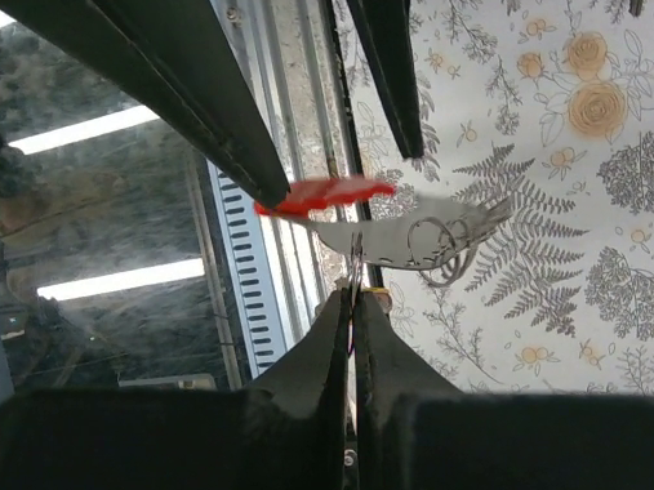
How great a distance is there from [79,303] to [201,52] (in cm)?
48.9

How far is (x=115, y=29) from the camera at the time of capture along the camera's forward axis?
0.280ft

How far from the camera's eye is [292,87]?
42.3 centimetres

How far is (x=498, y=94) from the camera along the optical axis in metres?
0.372

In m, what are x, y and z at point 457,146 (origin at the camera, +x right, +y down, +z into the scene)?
(0.102, -0.077, 0.388)

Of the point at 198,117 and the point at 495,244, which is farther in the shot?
the point at 495,244

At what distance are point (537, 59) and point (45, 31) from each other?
35.6 centimetres

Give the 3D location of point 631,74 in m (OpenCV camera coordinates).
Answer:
(0.216, -0.121, 0.341)

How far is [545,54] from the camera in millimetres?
358

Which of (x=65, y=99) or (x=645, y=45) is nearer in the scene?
(x=645, y=45)

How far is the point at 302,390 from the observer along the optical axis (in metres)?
0.078

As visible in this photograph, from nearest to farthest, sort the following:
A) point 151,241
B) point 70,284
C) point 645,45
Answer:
point 645,45
point 151,241
point 70,284

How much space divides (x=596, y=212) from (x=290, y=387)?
35.4cm

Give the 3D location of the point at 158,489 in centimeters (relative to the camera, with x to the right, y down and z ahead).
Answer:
(-1.0, 1.5, 3.1)

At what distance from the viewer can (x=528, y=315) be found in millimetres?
390

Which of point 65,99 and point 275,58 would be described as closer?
point 275,58

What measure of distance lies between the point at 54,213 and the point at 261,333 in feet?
0.818

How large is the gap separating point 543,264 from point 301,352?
0.331 metres

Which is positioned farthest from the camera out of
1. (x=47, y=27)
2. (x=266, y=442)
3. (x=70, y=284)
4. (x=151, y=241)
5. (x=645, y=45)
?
(x=70, y=284)

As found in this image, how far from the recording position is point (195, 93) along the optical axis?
10.1 cm

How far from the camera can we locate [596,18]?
1.126 feet

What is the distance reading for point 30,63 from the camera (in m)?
0.506

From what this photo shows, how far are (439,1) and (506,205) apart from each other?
6.46 inches
